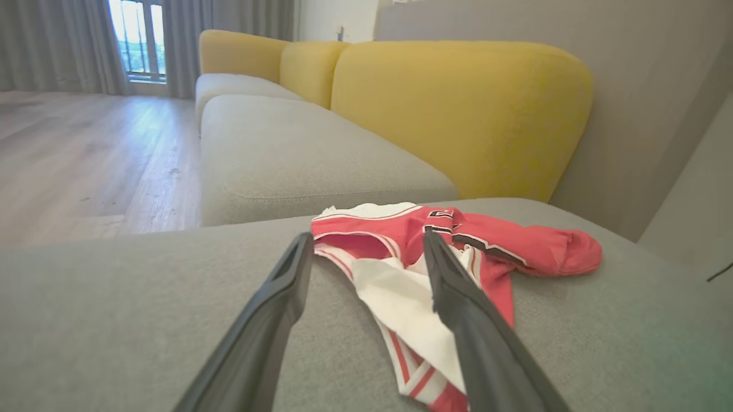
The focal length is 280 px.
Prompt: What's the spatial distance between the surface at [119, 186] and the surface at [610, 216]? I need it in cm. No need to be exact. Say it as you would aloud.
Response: one hundred sixty-eight centimetres

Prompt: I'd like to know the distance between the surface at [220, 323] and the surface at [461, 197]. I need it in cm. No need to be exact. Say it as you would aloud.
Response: sixty-seven centimetres

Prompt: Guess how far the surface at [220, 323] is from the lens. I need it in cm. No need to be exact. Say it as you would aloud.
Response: eighteen centimetres

